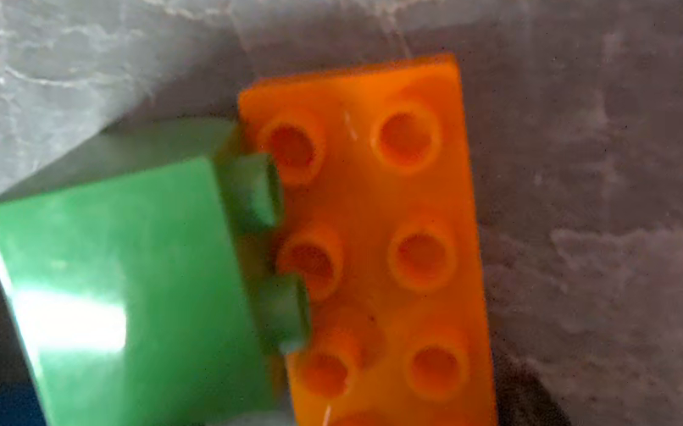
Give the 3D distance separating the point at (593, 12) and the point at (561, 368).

0.055m

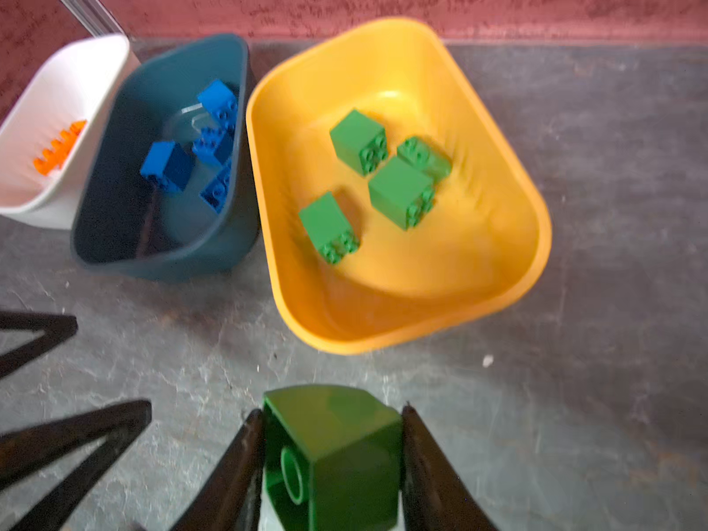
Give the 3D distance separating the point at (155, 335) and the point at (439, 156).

0.293m

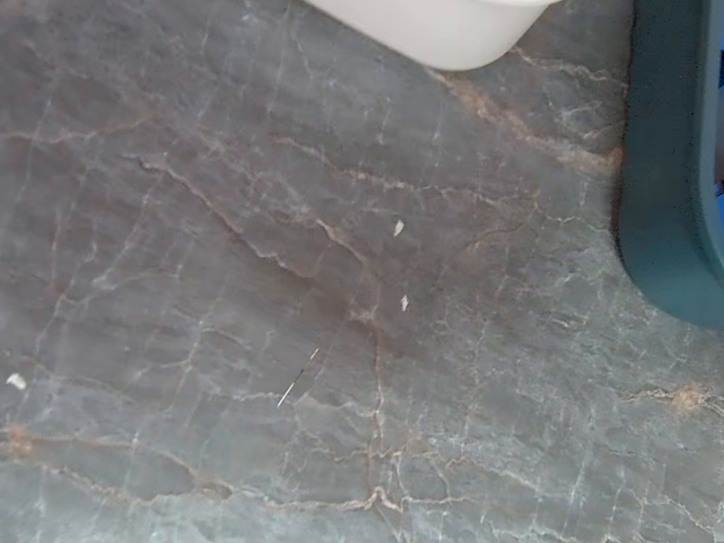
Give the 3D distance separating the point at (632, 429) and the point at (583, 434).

0.025m

